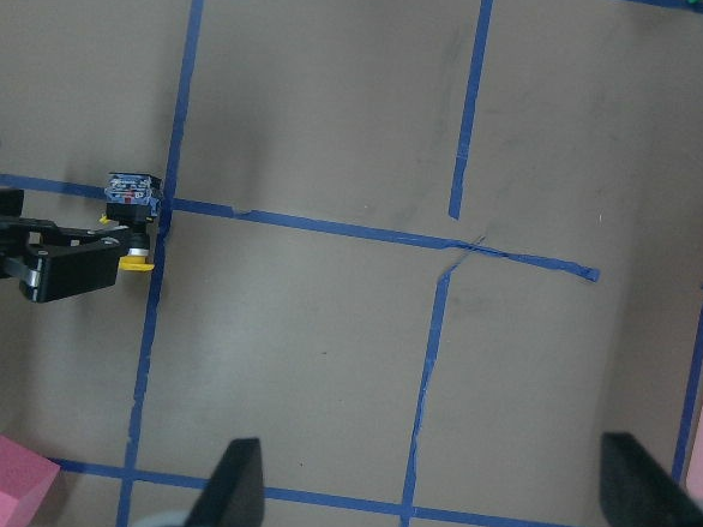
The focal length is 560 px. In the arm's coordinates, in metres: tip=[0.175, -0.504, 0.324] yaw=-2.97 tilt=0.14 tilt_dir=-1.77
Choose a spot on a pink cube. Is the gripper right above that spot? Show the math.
Pink cube: pixel (28, 474)
Where the gripper would land: (385, 324)
Offset right in the picture ≈ -0.291 m
Offset up in the picture ≈ -0.112 m
Picture right, in the arm's axes = (cos(yaw), sin(yaw)) = (cos(-2.97), sin(-2.97)) = (-0.985, -0.171)
Picture up, in the arm's axes = (-sin(yaw), cos(yaw)) = (0.171, -0.985)
Move = offset right × picture right + offset up × picture up = -0.291 × (-0.985, -0.171) + (-0.112) × (0.171, -0.985) = (0.267, 0.160) m
Target = tip + move = (0.175, -0.504) + (0.267, 0.160) = (0.442, -0.344) m
Distance to move = √(0.267² + 0.160²) = 0.311 m
Lined up (within 0.02 m)? 0.311 ≥ 0.02, so no
